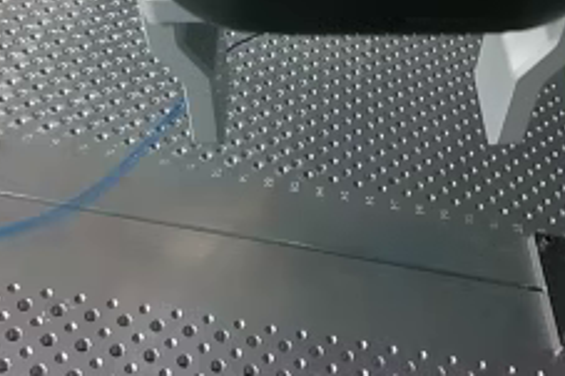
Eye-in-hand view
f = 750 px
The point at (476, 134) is zero centimetres above the table.
